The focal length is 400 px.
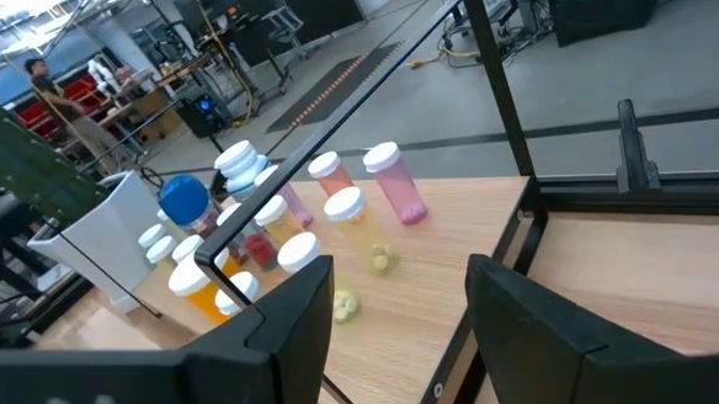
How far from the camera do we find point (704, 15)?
196.4 cm

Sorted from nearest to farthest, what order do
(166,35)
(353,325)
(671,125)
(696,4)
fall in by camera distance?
(353,325)
(671,125)
(696,4)
(166,35)

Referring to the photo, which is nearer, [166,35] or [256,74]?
[166,35]

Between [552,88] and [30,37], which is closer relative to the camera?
[552,88]

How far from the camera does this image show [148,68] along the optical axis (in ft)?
15.416

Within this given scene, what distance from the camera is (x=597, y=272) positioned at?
249mm

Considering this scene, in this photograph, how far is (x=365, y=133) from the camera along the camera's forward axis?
2.908 m

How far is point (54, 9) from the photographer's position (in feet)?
13.621

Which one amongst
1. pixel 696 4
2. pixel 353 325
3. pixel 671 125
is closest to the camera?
pixel 353 325

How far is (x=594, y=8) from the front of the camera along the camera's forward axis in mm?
2274

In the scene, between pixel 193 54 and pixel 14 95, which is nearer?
pixel 14 95

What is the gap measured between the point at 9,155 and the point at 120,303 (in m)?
0.214

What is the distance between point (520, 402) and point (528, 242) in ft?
0.730

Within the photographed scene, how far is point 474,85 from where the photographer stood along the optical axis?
2610mm

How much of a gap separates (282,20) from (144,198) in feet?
17.837

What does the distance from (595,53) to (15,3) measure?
16.981 ft

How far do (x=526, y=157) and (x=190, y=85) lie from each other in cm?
556.9

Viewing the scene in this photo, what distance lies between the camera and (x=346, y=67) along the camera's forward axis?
15.273 ft

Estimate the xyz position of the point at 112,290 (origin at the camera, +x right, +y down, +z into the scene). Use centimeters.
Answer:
(-31.4, 11.2, 50.7)

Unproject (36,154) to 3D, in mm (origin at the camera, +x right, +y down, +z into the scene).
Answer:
(-363, -53, 449)

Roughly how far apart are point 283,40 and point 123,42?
194.5cm

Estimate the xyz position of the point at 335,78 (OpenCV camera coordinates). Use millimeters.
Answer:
(-265, -1384, 4468)

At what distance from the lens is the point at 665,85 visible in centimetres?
169.9
